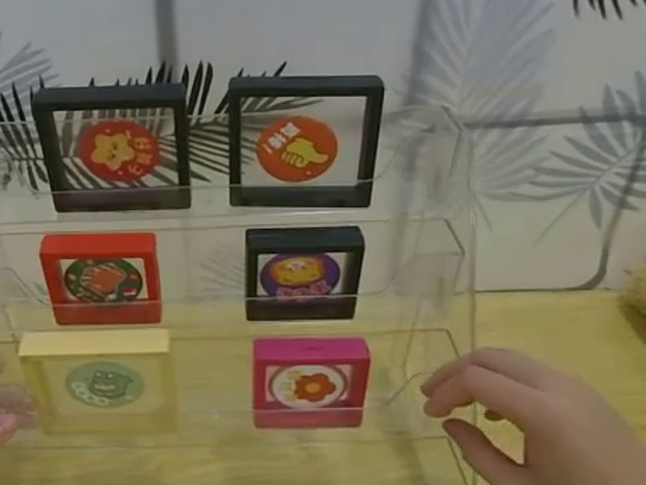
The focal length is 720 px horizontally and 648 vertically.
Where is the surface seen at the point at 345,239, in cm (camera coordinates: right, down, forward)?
(1.2, -0.2, 45.0)

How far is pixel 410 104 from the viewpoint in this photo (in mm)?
608

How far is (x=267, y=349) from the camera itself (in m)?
0.444

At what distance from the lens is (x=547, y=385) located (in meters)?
0.379

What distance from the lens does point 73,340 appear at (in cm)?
40.7

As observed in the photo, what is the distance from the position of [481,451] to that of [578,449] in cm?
5.7

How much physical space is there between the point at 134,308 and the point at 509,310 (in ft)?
1.266

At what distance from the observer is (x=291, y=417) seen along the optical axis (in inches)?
18.58

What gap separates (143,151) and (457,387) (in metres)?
0.234

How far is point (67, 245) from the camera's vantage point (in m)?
0.421

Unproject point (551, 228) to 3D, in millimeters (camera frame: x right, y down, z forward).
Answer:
(200, -14, 702)

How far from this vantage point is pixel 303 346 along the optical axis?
0.451 meters

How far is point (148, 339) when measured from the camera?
0.412 m

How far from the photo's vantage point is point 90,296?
0.448 meters

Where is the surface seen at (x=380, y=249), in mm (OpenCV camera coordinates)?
(49, 7, 680)
